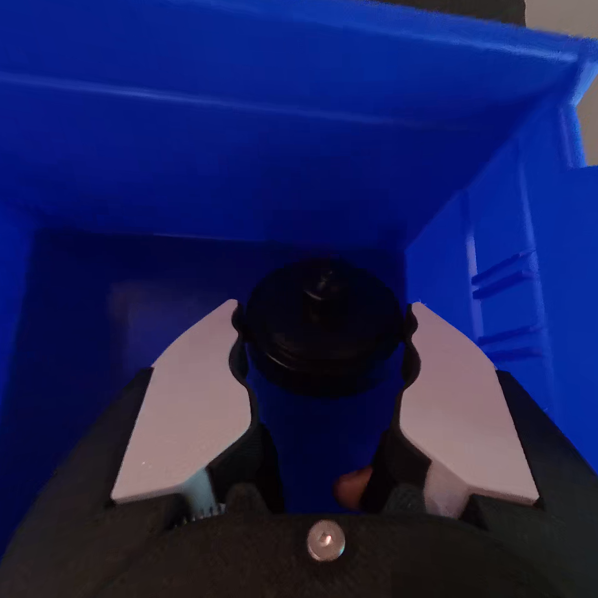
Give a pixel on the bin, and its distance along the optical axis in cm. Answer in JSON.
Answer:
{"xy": [275, 129], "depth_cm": 10.8}

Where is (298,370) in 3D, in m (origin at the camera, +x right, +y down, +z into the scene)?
(0.001, 0.026, 0.110)

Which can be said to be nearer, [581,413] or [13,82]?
[581,413]

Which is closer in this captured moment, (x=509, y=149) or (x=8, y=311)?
(x=509, y=149)

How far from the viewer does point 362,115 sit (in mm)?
101

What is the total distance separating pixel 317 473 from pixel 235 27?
6.21 inches

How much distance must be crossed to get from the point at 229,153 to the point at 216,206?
31 mm

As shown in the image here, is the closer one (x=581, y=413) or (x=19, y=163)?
(x=581, y=413)

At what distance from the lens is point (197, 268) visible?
0.540ft

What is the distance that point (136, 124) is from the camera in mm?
109

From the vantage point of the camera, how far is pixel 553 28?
22.8 cm

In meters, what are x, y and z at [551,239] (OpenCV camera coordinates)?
(0.073, -0.017, 0.085)

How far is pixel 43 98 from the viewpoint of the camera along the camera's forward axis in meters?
0.103

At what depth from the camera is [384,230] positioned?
157 mm

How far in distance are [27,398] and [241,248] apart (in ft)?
0.372

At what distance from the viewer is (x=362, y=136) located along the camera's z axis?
0.108 metres

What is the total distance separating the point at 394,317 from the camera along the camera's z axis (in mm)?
122

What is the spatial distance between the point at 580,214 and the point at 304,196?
3.69 inches
